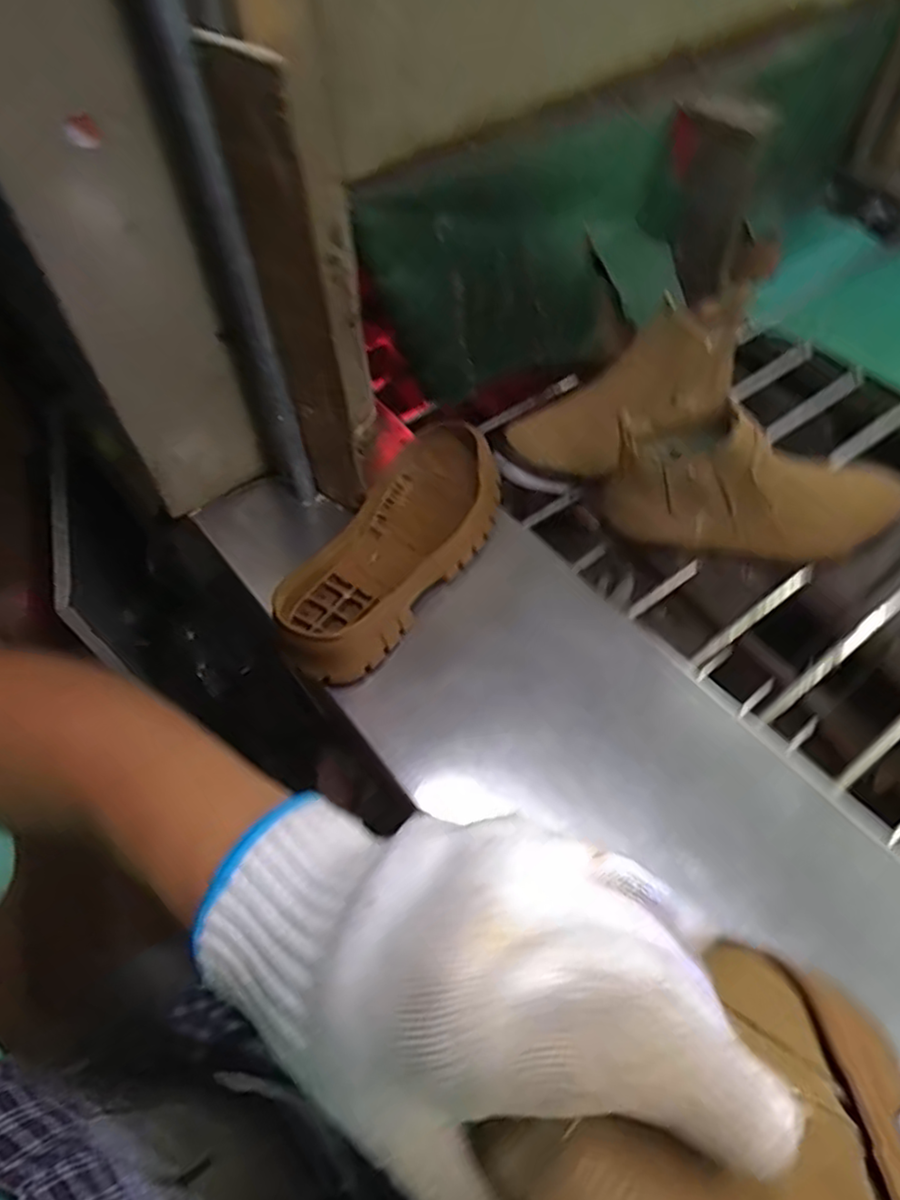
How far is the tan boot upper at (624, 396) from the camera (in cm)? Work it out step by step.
Opposite edges: (520, 460), (750, 288)
True span ≈ 28.9 cm
Span in the image = √((750 − 520)² + (460 − 288)²) = 287 px
Focal length ≈ 700 px
Distance = focal length × true span ÷ span in the image = 700 × 28.9 ÷ 287 = 70.5 cm
